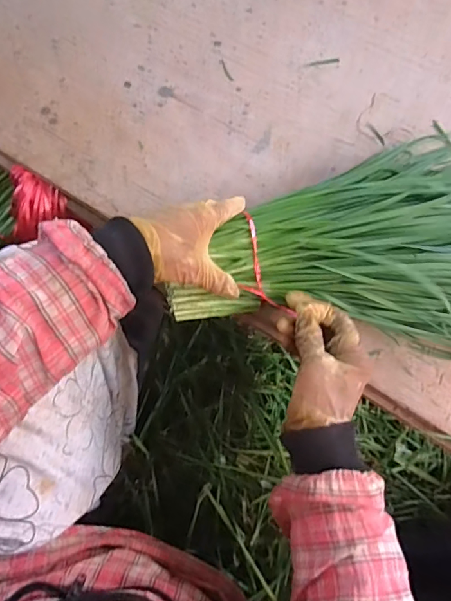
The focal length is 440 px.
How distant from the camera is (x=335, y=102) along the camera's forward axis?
61.2cm

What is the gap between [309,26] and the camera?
0.668 m

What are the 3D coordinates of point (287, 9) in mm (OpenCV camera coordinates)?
(97, -457, 678)

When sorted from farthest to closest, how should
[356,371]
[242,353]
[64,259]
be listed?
[242,353], [356,371], [64,259]

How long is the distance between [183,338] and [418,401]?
0.480m

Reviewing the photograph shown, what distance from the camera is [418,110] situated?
612mm

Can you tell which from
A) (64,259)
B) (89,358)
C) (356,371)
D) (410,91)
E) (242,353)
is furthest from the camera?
(242,353)

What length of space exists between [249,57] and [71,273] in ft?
1.597

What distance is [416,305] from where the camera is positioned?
471 mm

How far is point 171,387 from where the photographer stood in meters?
0.801

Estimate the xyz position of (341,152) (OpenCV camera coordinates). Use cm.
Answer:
(15.4, -19.7, 58.2)

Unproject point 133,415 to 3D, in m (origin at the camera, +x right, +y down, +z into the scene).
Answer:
(-0.159, 0.196, 0.773)

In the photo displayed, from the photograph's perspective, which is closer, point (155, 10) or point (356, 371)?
point (356, 371)

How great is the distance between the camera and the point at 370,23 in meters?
0.674

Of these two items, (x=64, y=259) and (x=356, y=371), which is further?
(x=356, y=371)

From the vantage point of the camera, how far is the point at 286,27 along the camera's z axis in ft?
2.182

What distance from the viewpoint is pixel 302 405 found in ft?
1.200

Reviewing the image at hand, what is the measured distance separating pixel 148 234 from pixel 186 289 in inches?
3.37

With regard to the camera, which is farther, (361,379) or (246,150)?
(246,150)

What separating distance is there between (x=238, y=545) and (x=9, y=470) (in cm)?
36.1

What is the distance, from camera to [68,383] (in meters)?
0.431

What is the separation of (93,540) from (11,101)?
21.50 inches

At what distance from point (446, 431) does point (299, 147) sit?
37.8 centimetres
